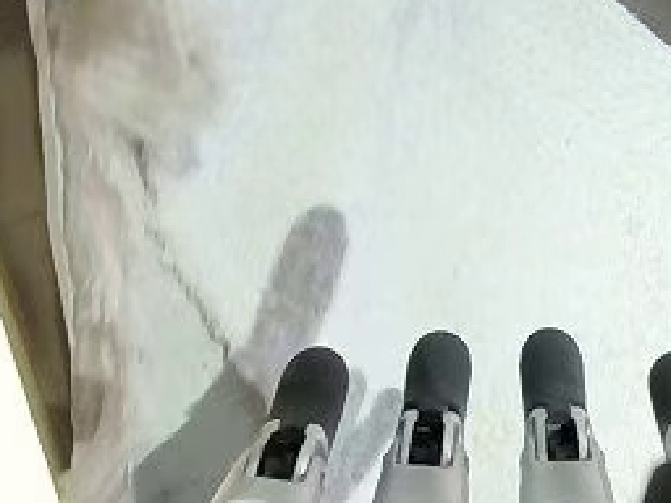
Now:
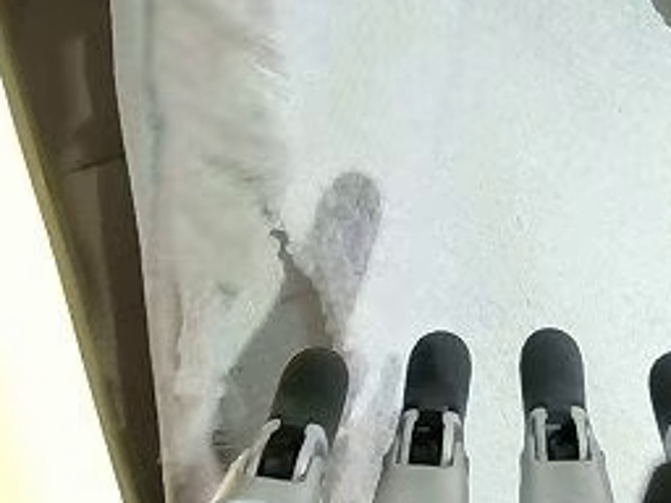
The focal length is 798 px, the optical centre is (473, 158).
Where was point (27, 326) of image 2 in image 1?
out of view
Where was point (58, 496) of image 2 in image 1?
out of view
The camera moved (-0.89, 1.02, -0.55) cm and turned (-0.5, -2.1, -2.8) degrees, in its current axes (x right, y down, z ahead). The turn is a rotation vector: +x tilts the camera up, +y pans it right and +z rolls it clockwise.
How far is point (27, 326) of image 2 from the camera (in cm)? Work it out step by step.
Same point in image 1: out of view, so can't triangulate
Estimated depth ≈ 54.4 cm
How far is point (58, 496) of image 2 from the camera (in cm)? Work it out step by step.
Same point in image 1: out of view, so can't triangulate
Estimated depth ≈ 51.0 cm
